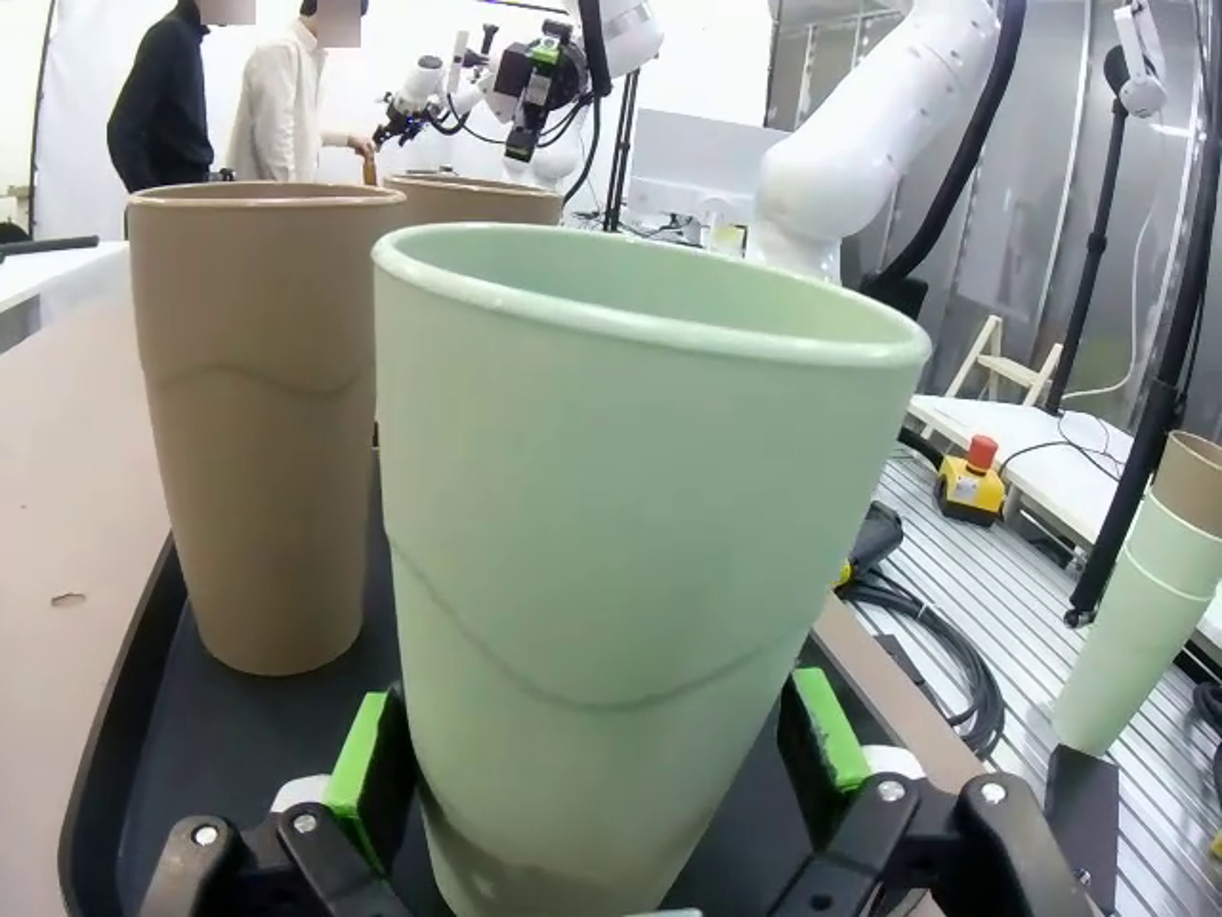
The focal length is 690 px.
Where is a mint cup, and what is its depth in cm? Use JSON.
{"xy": [638, 434], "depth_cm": 6.8}
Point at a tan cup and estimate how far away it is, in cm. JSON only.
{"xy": [252, 276], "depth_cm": 15.0}
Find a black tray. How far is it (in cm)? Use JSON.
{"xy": [193, 736], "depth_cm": 18.1}
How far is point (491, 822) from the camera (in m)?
0.107
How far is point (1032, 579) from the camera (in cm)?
66.9
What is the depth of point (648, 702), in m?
0.088
